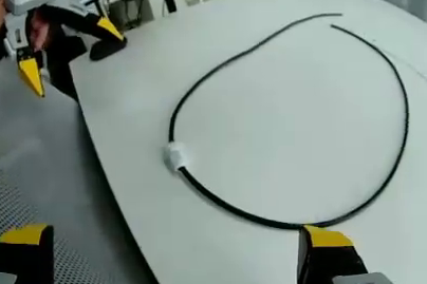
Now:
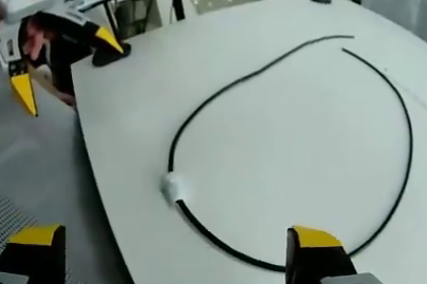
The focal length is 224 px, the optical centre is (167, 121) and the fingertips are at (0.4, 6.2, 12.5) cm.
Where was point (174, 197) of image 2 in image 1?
[176, 164]
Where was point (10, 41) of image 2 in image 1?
[17, 30]
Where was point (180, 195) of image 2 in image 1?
[182, 163]
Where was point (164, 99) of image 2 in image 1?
[162, 81]
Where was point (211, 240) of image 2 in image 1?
[216, 202]
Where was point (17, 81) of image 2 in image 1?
[25, 65]
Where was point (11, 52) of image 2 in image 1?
[18, 40]
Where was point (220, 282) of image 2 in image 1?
[228, 244]
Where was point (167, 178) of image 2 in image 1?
[168, 148]
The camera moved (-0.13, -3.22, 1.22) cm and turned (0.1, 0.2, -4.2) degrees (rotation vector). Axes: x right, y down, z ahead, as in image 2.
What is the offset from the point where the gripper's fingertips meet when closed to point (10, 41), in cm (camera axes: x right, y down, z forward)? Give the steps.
Match in image 1: (17, 30)
Lens distortion: too large to triangulate
Estimated depth ~ 20.2 cm
Right of the camera ~ -18.4 cm
Down from the camera ~ -9.4 cm
From the fingertips = (right, down, depth) - fingertips = (-18.4, -9.4, 20.2) - (0.4, 6.2, 12.5) = (-18.8, -15.6, 7.7) cm
Between the fingers? no
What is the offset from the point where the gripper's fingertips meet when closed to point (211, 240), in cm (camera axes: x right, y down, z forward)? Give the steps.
Match in image 1: (216, 202)
Lens distortion: too large to triangulate
Estimated depth ~ 19.0 cm
Right of the camera ~ 4.2 cm
Down from the camera ~ 11.3 cm
From the fingertips = (right, down, depth) - fingertips = (4.2, 11.3, 19.0) - (0.4, 6.2, 12.5) = (3.8, 5.1, 6.5) cm
Between the fingers? no
